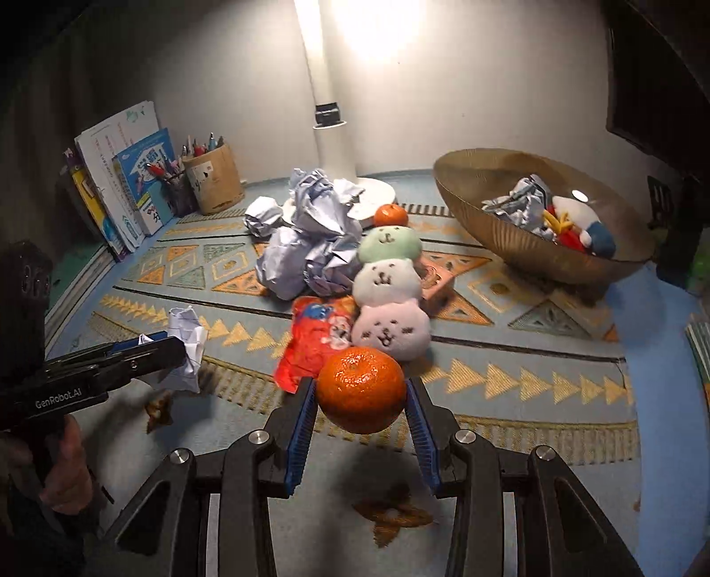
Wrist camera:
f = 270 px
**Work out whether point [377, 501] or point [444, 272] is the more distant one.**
Point [444, 272] sits farther back.

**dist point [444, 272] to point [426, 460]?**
My estimate is 17.1 centimeters.

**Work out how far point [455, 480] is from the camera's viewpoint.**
About 6.1 centimeters.

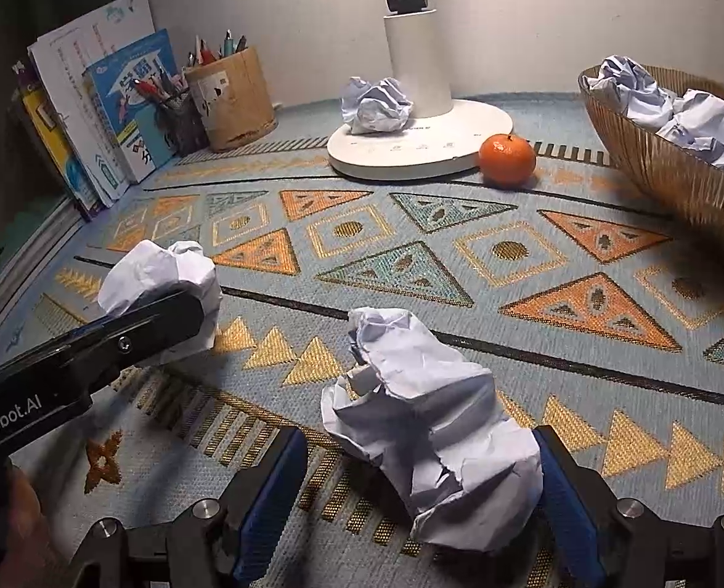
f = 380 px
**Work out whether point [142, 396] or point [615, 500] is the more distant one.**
Point [142, 396] sits farther back.

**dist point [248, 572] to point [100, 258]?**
My estimate is 39.0 centimeters.

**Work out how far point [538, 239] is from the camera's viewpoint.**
About 19.0 centimeters.

